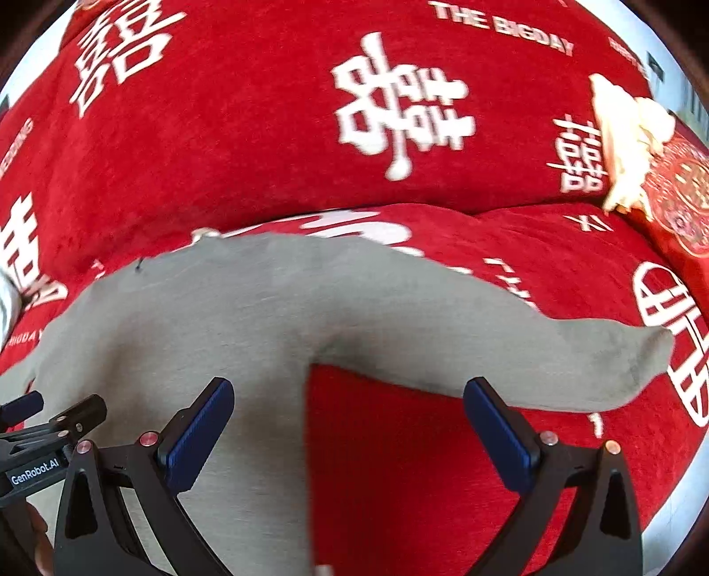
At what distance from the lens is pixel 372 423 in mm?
152

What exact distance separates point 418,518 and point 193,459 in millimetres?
121

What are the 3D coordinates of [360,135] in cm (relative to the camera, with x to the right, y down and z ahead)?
(1.5, -19.7, 27.8)

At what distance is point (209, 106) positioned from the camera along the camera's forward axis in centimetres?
23.3

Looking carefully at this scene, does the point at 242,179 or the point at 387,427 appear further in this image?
the point at 242,179

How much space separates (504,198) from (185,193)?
1.495ft

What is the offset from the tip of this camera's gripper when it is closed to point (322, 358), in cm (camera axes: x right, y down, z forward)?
(-1.8, 0.1, 5.3)

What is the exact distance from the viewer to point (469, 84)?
10.23 inches

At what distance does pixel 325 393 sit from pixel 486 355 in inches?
4.67

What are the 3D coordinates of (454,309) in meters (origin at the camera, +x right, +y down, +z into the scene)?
(0.088, 0.006, 0.211)

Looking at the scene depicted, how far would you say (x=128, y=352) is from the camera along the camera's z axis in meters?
0.201

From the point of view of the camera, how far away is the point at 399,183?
12.78 inches

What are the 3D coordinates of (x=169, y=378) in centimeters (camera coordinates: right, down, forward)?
(-14.3, 6.1, 17.9)

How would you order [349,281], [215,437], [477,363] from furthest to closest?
[349,281] → [477,363] → [215,437]

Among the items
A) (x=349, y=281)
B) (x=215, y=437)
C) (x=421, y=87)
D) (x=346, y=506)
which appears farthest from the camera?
(x=421, y=87)

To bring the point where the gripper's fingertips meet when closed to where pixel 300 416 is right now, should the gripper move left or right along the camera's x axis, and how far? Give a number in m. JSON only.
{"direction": "left", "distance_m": 0.030}

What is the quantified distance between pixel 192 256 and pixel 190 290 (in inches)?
3.02

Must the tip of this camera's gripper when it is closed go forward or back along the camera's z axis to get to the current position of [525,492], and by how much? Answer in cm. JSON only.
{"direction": "back", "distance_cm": 7.9}

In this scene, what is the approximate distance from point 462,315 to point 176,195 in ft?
1.169

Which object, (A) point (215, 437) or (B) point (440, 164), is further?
(B) point (440, 164)

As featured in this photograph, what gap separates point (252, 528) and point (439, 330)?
0.186 metres

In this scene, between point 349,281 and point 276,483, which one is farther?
point 349,281

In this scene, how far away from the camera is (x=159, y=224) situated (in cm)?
31.0

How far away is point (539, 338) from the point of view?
7.69 inches

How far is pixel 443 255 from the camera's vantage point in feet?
0.924

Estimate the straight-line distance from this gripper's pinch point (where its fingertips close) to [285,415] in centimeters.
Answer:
5.8

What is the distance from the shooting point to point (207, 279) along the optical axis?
0.264 meters
